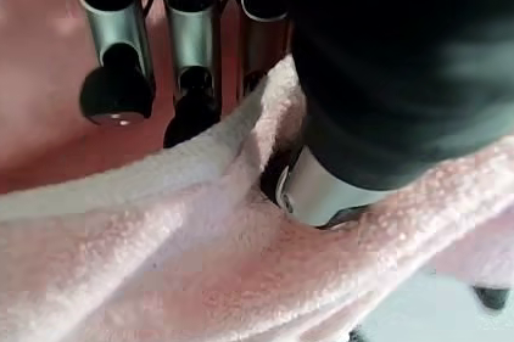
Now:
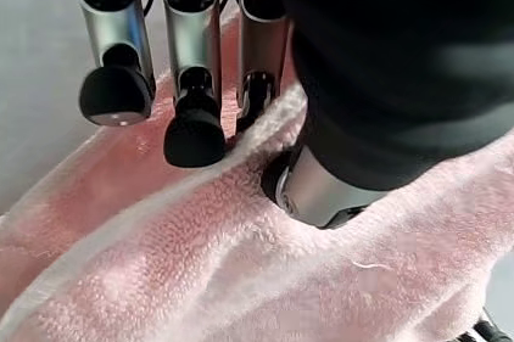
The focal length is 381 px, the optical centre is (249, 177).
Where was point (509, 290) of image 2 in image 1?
[371, 312]
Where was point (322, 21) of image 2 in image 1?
on the gripper
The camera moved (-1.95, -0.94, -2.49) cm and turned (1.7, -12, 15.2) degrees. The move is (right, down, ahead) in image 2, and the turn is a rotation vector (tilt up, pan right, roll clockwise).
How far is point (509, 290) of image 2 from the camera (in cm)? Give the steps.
Same point in image 1: (371, 312)
Lens distortion: small
Corrected for the turn = (371, 312) rotated by (-1.7, 12, -15.2) degrees = (506, 288)
Disparity in x = 506 - 509 = -3 px, too small to triangulate
Depth by eye: about 44.9 cm
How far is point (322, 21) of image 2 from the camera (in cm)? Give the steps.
Same point in image 1: it moves with the camera, so can't triangulate
Depth by eye: about 5.8 cm
